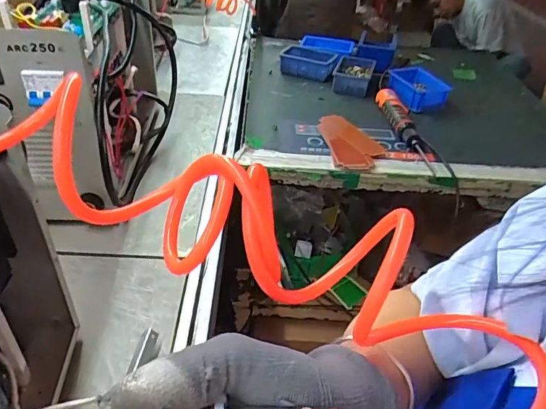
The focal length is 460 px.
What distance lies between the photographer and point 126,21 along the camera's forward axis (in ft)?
2.95

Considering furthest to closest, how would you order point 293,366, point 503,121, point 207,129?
point 503,121 → point 207,129 → point 293,366

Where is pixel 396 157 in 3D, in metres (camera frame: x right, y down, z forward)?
(0.247, -0.095, 0.931)

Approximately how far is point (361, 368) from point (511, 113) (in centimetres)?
110.9

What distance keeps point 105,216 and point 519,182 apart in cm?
85.2

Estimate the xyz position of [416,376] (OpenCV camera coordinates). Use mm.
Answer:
(105, 126, 337)

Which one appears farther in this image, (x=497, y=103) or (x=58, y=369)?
(x=497, y=103)

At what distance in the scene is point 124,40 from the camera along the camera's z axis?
0.93 m

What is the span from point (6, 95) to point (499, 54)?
2.42 m

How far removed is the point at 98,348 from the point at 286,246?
62.8 centimetres

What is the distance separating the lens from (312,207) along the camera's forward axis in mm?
1262

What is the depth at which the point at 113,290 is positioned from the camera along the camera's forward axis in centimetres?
63.6

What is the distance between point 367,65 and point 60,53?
855 millimetres

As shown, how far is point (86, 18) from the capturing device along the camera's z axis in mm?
704

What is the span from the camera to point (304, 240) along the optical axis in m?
1.18

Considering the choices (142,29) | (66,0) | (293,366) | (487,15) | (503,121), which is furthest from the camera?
(487,15)

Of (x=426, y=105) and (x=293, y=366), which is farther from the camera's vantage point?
(x=426, y=105)

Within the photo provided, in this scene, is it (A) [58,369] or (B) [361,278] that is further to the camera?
(B) [361,278]

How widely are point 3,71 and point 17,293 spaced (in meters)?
0.28

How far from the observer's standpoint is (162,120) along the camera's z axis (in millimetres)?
930

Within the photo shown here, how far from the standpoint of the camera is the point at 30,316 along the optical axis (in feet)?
1.77

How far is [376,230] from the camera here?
0.921 ft

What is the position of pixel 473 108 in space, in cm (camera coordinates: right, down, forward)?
(48.6, -23.3, 113.6)
